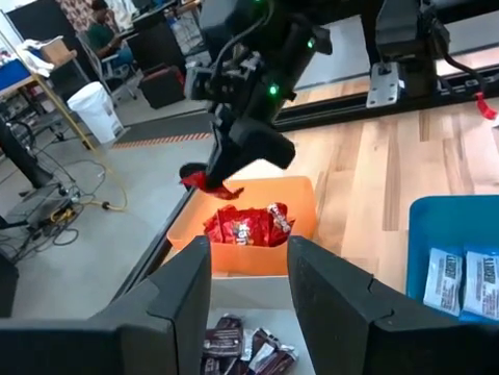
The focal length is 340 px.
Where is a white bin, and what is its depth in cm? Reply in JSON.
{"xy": [89, 102], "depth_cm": 381.8}
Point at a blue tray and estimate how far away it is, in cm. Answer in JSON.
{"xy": [488, 220], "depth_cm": 31.9}
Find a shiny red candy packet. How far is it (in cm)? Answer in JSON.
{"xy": [199, 177], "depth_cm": 42.7}
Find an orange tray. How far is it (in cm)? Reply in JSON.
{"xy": [254, 260], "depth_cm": 39.8}
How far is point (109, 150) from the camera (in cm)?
393.2
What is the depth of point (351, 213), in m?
0.456
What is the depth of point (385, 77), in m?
0.662
